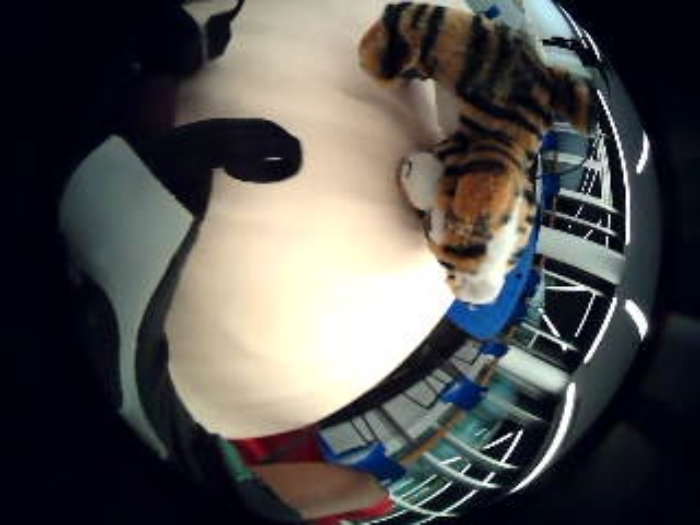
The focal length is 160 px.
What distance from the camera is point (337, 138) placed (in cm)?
7.7

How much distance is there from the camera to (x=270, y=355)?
3.49 inches

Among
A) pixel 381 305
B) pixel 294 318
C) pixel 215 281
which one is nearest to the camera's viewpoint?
pixel 215 281

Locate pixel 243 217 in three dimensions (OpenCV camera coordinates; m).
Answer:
(-0.052, -0.016, 0.067)

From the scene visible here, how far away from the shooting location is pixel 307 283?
3.61 inches

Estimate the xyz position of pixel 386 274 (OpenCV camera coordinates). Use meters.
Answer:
(0.023, 0.016, 0.119)

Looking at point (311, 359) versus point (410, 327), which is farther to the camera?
point (410, 327)

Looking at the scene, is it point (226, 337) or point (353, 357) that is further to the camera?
point (353, 357)

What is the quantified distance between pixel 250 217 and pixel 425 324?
19.8cm

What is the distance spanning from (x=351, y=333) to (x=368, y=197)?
0.098m

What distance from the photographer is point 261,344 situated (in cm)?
8.4

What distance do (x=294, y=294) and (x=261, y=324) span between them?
0.089 ft

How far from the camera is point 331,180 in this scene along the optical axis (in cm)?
8.2

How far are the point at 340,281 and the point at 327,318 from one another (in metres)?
0.027

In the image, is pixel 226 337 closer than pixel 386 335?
Yes

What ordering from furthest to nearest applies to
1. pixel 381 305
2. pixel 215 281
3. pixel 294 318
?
pixel 381 305 > pixel 294 318 > pixel 215 281

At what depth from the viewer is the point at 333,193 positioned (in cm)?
8.5

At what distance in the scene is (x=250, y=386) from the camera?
3.38 inches

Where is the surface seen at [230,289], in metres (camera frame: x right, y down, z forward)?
(-0.063, 0.019, 0.070)

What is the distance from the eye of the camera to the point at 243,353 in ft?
0.260

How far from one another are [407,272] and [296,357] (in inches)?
4.21

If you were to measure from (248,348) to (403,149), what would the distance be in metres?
0.165

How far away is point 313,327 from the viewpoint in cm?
10.0
